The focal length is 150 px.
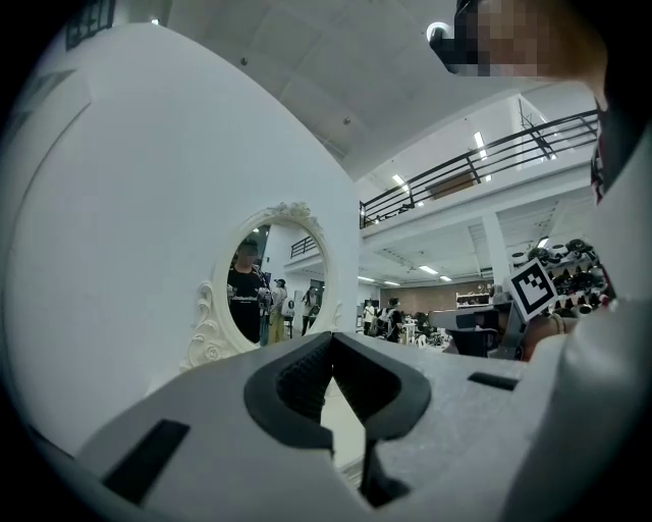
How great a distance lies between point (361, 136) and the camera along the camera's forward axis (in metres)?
3.454

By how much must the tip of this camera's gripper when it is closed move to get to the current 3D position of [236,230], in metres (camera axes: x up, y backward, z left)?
(0.158, -0.412, 0.349)

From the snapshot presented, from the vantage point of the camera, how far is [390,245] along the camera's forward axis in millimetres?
3199

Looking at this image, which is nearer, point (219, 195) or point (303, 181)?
point (219, 195)

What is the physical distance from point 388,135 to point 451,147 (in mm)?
1723

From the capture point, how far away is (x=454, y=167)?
2.329 meters

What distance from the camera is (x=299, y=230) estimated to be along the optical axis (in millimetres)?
737

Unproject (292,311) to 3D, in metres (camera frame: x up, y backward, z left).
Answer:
(-0.240, -0.669, 0.160)

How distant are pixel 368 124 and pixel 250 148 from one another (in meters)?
4.104

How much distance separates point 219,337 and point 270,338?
8.28 inches

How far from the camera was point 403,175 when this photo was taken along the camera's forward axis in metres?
4.150

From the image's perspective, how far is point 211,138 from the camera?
0.484 metres

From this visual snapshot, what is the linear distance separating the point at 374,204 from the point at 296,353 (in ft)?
14.174

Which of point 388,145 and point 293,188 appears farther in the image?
point 388,145

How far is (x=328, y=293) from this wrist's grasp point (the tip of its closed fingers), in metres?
0.661

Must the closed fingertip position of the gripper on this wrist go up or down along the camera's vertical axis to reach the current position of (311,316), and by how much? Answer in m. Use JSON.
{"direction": "down", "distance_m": 0.228}

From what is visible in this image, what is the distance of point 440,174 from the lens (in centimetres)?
245.4

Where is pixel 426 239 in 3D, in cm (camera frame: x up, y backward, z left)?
(40.7, -283.4, -202.2)

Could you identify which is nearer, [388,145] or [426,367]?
[426,367]

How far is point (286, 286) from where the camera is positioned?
67.5 centimetres

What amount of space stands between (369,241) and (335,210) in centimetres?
265.2

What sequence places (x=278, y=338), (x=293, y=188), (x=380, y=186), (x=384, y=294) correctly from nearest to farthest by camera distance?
1. (x=278, y=338)
2. (x=293, y=188)
3. (x=380, y=186)
4. (x=384, y=294)

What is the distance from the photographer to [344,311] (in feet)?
2.589

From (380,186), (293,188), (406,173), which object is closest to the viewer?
(293,188)

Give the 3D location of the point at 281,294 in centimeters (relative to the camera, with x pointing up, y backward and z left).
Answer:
(-15.6, -65.4, 20.4)

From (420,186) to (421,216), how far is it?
0.921 meters

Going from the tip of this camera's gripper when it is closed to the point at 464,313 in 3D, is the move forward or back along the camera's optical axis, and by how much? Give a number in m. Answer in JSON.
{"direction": "forward", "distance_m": 0.056}
